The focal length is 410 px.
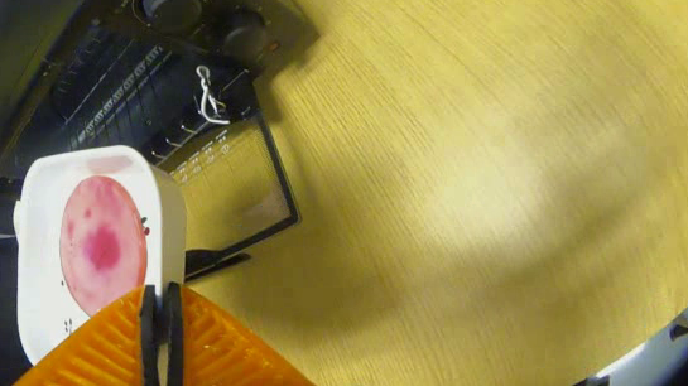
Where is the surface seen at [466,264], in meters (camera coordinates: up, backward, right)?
(-0.053, -0.258, 0.083)

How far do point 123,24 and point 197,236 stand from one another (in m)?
0.249

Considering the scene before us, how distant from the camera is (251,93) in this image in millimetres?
313

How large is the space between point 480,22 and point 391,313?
231 mm

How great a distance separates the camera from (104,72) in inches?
15.70

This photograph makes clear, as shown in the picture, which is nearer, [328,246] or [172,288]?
[172,288]

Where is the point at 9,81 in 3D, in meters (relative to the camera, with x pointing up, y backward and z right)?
(0.097, -0.231, -0.253)

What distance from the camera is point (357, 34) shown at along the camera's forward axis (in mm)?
315

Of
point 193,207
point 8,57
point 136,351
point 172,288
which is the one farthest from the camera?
point 193,207

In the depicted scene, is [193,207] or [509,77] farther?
[193,207]

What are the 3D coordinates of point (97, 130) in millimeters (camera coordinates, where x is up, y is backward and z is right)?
(84, -430, -295)

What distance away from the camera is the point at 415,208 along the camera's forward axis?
0.283 meters

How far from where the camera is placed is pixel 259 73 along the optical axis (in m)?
0.325

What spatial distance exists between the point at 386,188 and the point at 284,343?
0.161 m

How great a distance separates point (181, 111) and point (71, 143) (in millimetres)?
188

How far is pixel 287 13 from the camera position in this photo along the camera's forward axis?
266mm

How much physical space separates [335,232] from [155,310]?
0.198 meters

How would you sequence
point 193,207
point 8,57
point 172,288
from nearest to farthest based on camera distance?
point 172,288 → point 8,57 → point 193,207

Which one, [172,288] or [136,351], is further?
[172,288]

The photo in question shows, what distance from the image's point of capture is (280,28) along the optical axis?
0.278 m

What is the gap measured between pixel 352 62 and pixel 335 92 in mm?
31

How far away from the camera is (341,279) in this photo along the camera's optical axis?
0.303m

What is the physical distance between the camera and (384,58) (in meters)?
0.302
